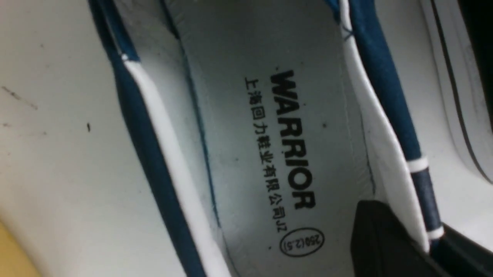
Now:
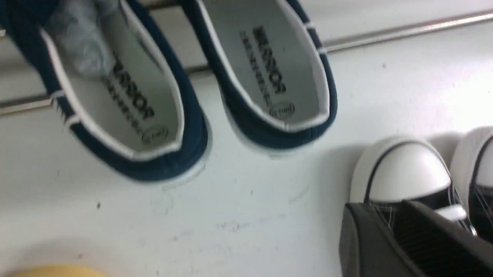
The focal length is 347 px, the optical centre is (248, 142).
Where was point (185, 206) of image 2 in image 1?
out of view
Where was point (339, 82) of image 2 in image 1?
out of view
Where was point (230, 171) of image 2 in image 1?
out of view
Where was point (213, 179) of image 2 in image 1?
out of view
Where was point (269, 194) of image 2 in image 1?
out of view
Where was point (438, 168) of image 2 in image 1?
out of view
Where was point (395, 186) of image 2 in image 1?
out of view
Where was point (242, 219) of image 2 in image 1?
out of view
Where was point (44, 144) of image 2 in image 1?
out of view
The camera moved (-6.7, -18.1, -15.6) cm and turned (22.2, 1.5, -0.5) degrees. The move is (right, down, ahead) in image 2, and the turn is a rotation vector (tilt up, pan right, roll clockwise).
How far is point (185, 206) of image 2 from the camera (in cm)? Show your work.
Same point in image 1: out of view, so can't triangulate
Estimated depth: about 30.9 cm
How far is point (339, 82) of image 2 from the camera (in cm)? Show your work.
Same point in image 1: out of view, so can't triangulate
Estimated depth: about 33.8 cm
